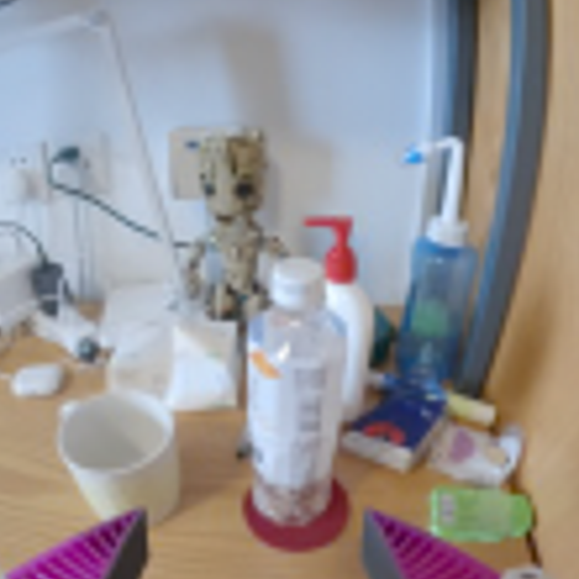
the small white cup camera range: 35.5 centimetres.
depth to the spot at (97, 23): 39.0 centimetres.
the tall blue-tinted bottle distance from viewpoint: 42.2 centimetres.
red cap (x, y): (344, 260)
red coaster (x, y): (297, 523)
